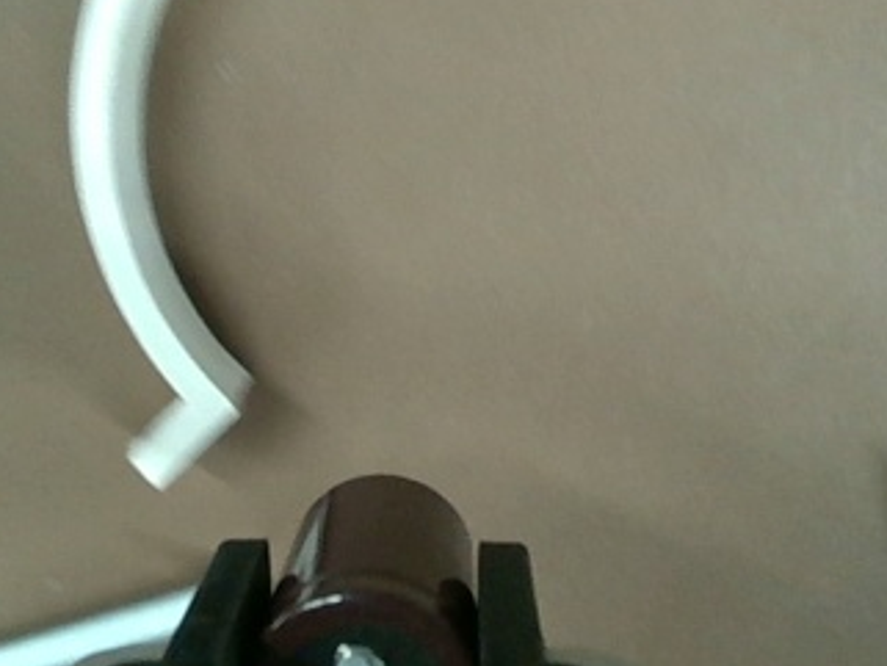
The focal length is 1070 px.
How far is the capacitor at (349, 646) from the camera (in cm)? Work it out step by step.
Real span ≈ 2.7 cm
Endpoints: (261, 646), (476, 646)
Span in pixels = 476 − 261 = 215 px
Distance from the camera = focal length × real span / span in pixels = 1070 × 2.7 / 215 = 13.4 cm
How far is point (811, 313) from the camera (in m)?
0.237
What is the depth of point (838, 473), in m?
0.244
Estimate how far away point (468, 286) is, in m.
0.236
